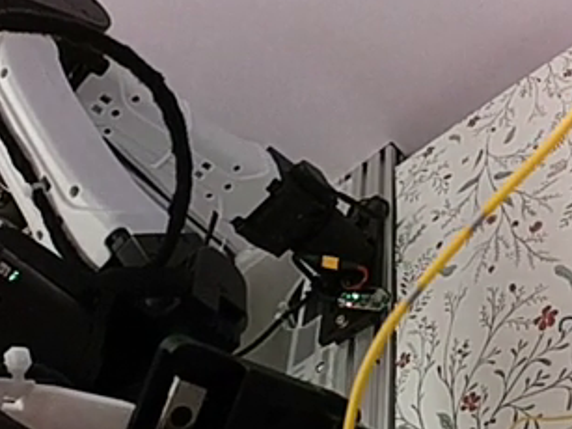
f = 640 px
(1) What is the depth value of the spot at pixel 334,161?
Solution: The spot at pixel 334,161 appears at a camera distance of 83.8cm.
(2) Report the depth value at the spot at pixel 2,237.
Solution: The distance from the camera to the spot at pixel 2,237 comes out to 24.5cm.
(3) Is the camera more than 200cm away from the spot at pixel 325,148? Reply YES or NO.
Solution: NO
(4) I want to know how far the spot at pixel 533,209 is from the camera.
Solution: Seen from the camera, the spot at pixel 533,209 lies at a depth of 49.5cm.
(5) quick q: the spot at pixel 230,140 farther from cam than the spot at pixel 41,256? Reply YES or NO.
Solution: YES
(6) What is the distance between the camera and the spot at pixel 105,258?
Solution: In this image, the depth of the spot at pixel 105,258 is roughly 30.1cm.
